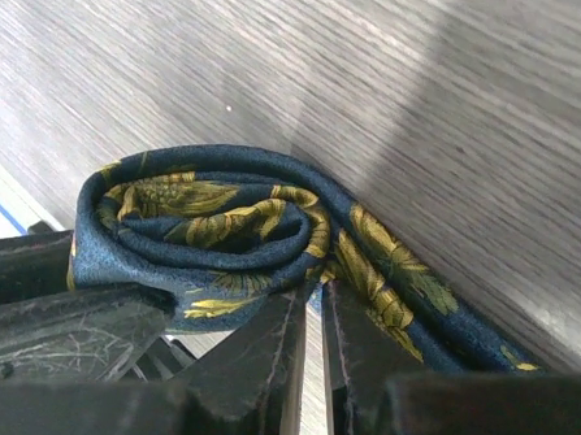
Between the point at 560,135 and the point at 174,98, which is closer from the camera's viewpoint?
the point at 560,135

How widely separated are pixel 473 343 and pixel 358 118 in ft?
0.181

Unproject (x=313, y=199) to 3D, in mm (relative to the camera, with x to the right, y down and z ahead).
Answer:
(6, -4, 136)

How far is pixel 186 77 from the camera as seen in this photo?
15.8 centimetres

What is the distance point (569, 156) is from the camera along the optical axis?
8.9cm

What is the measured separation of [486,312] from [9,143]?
11.37 inches

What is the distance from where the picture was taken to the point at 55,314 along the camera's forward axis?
0.123 m

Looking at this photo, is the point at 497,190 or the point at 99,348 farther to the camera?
the point at 99,348

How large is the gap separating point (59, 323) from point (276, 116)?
2.66 inches

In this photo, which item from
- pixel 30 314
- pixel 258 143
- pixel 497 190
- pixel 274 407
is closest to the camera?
pixel 274 407

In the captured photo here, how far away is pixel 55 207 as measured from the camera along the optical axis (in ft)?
1.064

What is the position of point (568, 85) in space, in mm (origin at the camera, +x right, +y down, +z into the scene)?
(42, -20, 83)

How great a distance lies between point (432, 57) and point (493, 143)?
19 millimetres

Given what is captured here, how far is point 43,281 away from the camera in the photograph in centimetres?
14.1

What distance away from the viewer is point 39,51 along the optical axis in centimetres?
22.1

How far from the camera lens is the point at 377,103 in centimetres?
11.3

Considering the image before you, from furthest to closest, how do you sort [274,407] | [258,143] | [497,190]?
[258,143] > [497,190] > [274,407]

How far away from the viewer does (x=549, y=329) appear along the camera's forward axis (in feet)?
0.366

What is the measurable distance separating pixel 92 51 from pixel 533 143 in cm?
14.9

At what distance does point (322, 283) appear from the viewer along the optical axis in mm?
139

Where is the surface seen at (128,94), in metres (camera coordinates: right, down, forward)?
(-0.053, -0.041, 0.188)

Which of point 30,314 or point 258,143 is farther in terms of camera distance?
point 258,143

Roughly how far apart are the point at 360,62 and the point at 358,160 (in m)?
0.023
